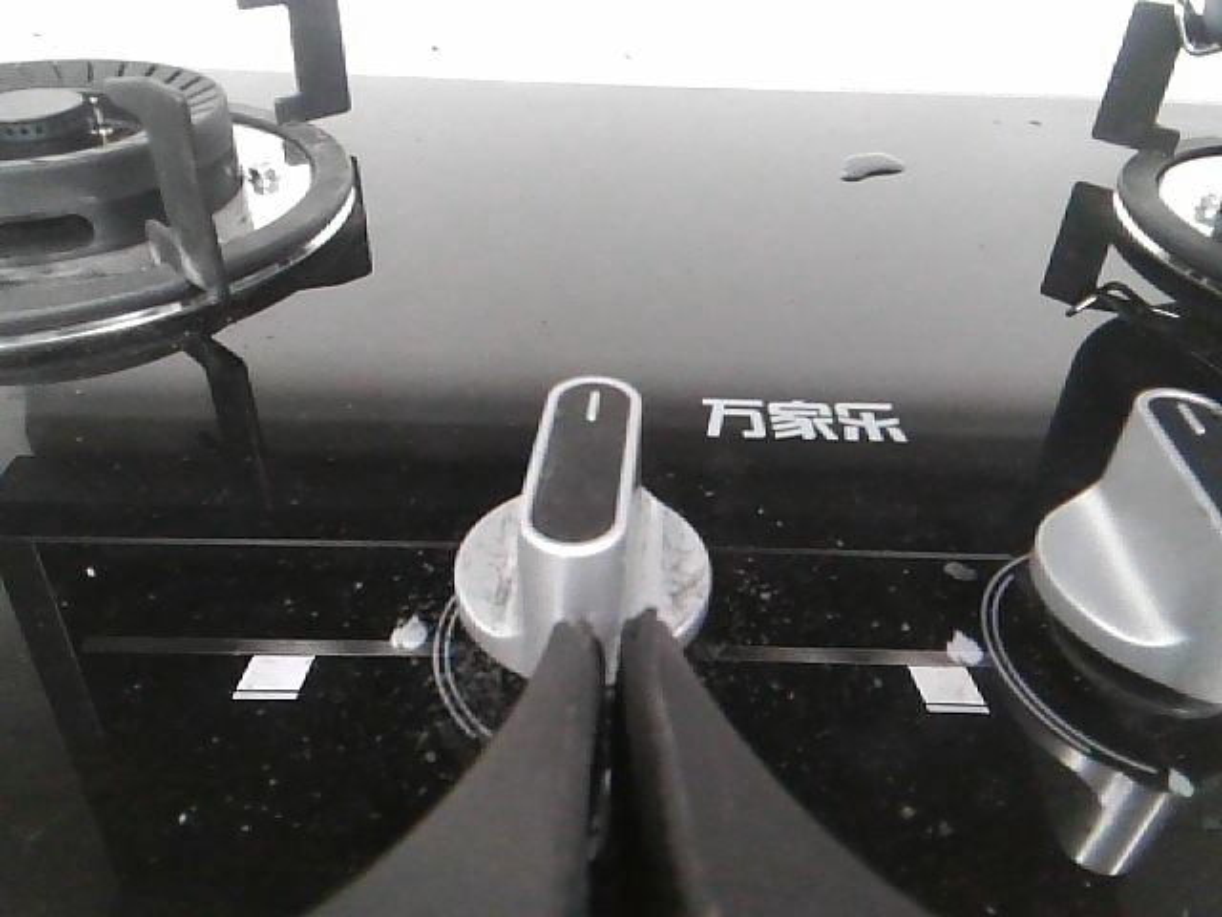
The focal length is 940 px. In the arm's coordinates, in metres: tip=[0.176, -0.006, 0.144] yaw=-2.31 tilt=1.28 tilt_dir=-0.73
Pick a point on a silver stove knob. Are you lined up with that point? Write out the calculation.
Silver stove knob: pixel (583, 535)
Where the gripper would land if lowered vertically: (604, 849)
Gap right in the picture ~ -0.004 m
Gap up in the picture ~ 0.021 m
Picture right, in the arm's axes = (cos(yaw), sin(yaw)) = (cos(-2.31), sin(-2.31)) = (-0.674, -0.739)
Picture up, in the arm's axes = (-sin(yaw), cos(yaw)) = (0.739, -0.674)
Move = gap right * picture right + gap up * picture up = -0.004 * (-0.674, -0.739) + 0.021 * (0.739, -0.674) = (0.018, -0.011) m
Target = tip + move = (0.176, -0.006) + (0.018, -0.011) = (0.194, -0.017) m
Distance to move = sqrt(0.018**2 + (-0.011)**2) = 0.021 m
Lined up (within 0.02 m)? 0.021 >= 0.02, so no
